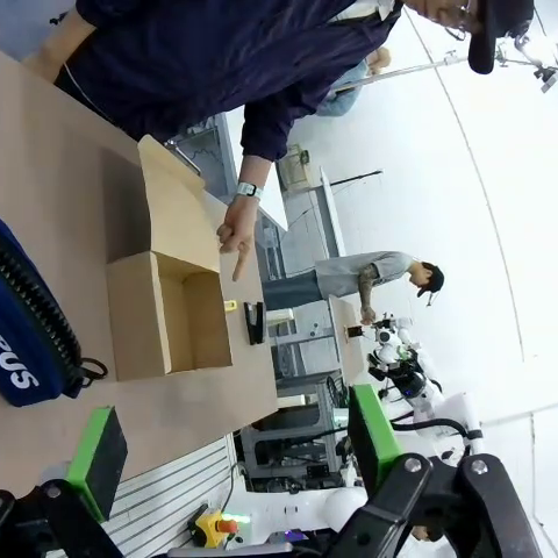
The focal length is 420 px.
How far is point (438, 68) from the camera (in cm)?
393.7
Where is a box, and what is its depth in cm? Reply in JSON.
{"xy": [150, 284], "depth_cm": 59.1}
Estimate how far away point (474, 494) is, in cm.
8.1
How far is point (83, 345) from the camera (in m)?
0.548
